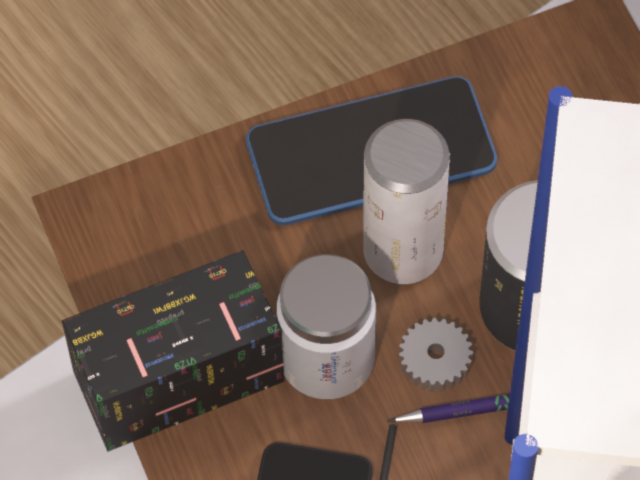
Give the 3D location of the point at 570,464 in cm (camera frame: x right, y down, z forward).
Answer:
(13.7, 12.3, 141.7)

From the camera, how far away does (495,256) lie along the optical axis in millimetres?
1602

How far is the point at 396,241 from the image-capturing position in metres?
1.655

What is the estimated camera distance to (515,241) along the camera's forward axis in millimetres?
1603

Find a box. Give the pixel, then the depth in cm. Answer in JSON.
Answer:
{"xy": [175, 350], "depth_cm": 160.5}

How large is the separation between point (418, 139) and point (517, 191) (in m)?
0.071

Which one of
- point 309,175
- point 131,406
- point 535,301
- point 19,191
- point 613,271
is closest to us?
point 613,271

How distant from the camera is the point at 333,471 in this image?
164.3cm

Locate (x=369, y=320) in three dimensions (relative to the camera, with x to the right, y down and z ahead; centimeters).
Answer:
(3.1, 5.0, 161.3)

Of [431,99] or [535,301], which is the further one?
[431,99]

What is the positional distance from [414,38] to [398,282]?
1.080 metres

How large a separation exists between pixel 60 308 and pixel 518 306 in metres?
1.059

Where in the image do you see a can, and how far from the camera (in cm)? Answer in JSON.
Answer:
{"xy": [405, 200], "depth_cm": 160.5}

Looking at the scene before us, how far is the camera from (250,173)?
1753 millimetres

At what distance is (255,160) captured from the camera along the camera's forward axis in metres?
1.748

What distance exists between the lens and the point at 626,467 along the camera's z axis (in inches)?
55.73

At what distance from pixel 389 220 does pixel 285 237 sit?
119 millimetres

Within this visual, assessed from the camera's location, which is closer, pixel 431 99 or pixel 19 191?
pixel 431 99

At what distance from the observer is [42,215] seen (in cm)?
174.0
